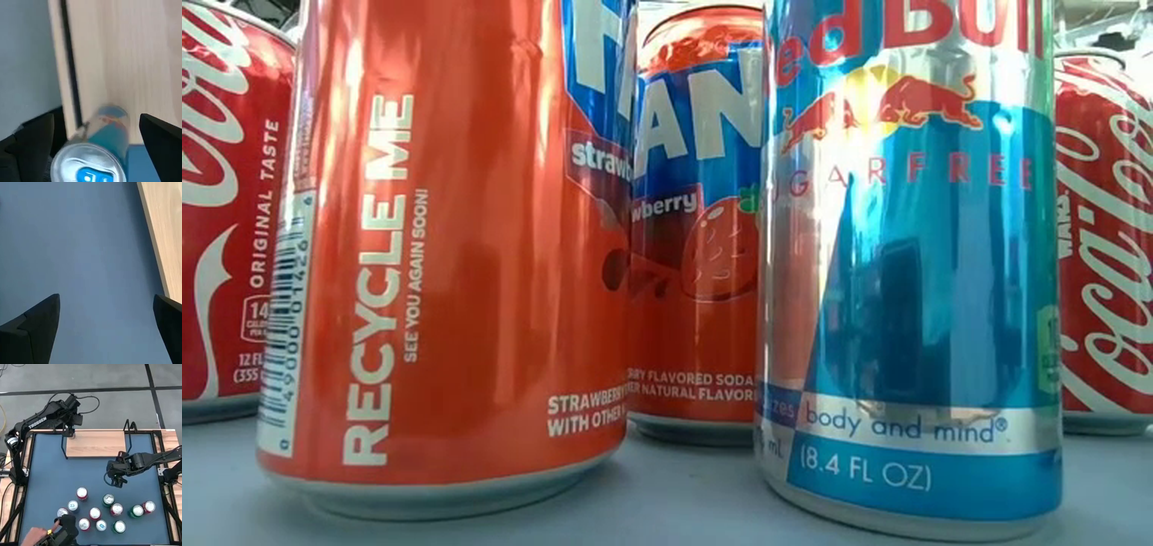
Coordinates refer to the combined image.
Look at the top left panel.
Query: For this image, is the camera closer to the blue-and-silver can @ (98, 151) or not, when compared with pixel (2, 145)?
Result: no
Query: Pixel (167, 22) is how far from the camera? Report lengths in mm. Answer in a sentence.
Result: The depth of pixel (167, 22) is 209 millimeters.
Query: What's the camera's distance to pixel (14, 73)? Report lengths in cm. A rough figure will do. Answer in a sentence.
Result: The camera is separated from pixel (14, 73) by 130 centimeters.
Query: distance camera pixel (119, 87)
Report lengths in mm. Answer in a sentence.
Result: The distance from the camera to pixel (119, 87) is 229 millimeters.
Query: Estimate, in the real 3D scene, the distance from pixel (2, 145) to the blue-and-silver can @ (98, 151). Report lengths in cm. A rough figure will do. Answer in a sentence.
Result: The actual distance between pixel (2, 145) and the blue-and-silver can @ (98, 151) is close to 6 centimeters.
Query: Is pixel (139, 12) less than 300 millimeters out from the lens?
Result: yes
